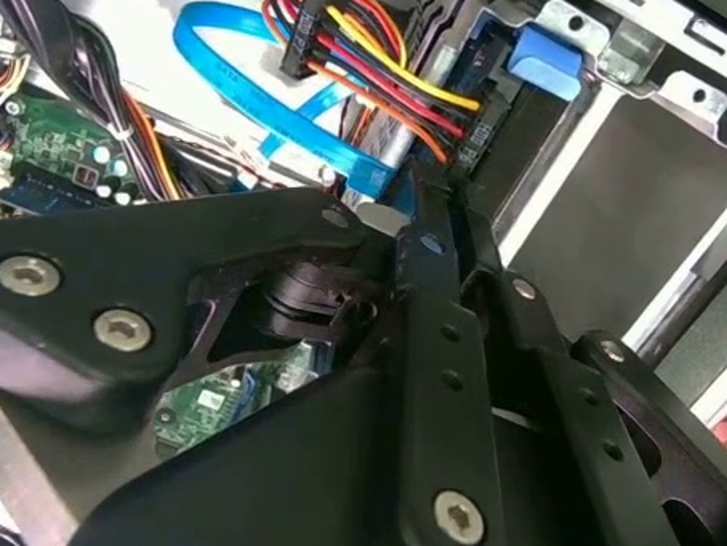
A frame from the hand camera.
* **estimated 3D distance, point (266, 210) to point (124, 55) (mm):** 238
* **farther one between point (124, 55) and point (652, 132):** point (124, 55)
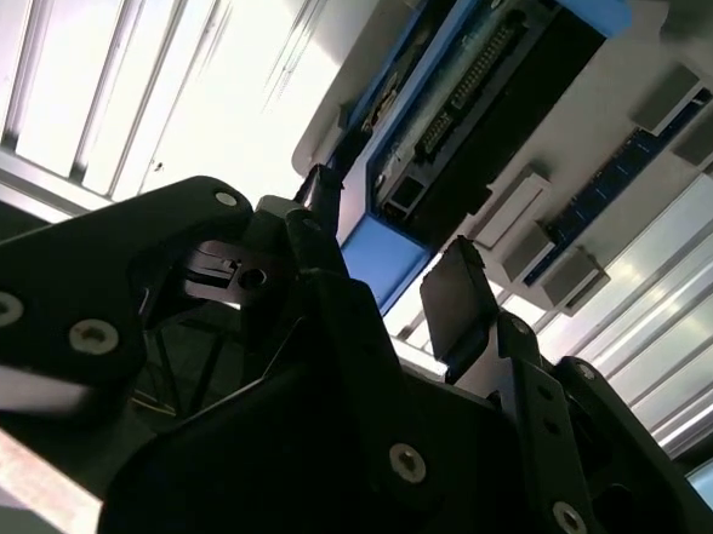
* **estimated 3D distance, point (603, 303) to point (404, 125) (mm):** 268
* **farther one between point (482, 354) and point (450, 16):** point (450, 16)
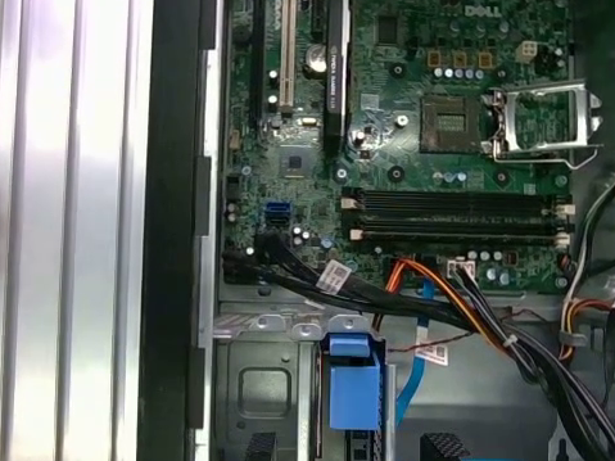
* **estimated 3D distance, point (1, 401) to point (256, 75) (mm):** 298
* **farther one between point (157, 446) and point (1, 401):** point (1, 401)
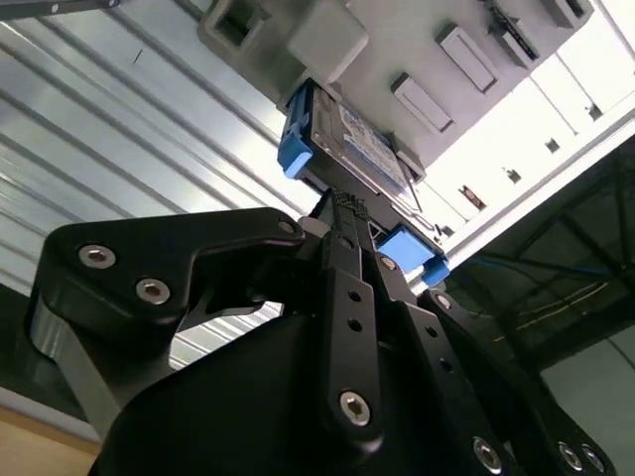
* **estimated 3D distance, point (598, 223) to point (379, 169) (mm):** 1412
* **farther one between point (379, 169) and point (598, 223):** point (598, 223)
